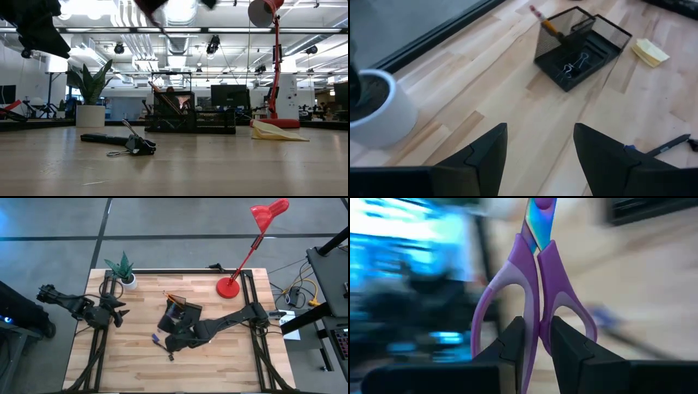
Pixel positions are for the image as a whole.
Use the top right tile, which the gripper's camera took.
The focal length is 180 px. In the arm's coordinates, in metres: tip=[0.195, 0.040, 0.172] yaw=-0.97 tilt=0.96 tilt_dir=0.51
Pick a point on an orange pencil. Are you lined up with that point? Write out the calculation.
Orange pencil: pixel (545, 22)
Where the gripper would land if lowered straight down: (517, 182)
Offset right in the picture ≈ 0.034 m
Offset up in the picture ≈ 0.246 m
Picture right, in the arm's axes = (cos(yaw), sin(yaw)) = (cos(-0.97), sin(-0.97)) = (0.565, -0.825)
Picture up, in the arm's axes = (-sin(yaw), cos(yaw)) = (0.825, 0.565)
Move = offset right × picture right + offset up × picture up = 0.034 × (0.565, -0.825) + 0.246 × (0.825, 0.565) = (0.222, 0.111) m
New position = tip + move = (0.195, 0.040) + (0.222, 0.111) = (0.417, 0.151) m
Distance to move = √(0.222² + 0.111²) = 0.248 m
Lined up (within 0.02 m)? 0.248 ≥ 0.02, so no
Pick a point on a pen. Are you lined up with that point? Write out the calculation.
Pen: pixel (668, 145)
Where the gripper would land if lowered straight down: (517, 182)
Offset right in the picture ≈ 0.255 m
Offset up in the picture ≈ 0.059 m
Picture right, in the arm's axes = (cos(yaw), sin(yaw)) = (cos(-0.97), sin(-0.97)) = (0.565, -0.825)
Picture up, in the arm's axes = (-sin(yaw), cos(yaw)) = (0.825, 0.565)
Move = offset right × picture right + offset up × picture up = 0.255 × (0.565, -0.825) + 0.059 × (0.825, 0.565) = (0.193, -0.177) m
New position = tip + move = (0.195, 0.040) + (0.193, -0.177) = (0.388, -0.137) m
Distance to move = √(0.193² + (-0.177)²) = 0.262 m
Lined up (within 0.02 m)? 0.262 ≥ 0.02, so no
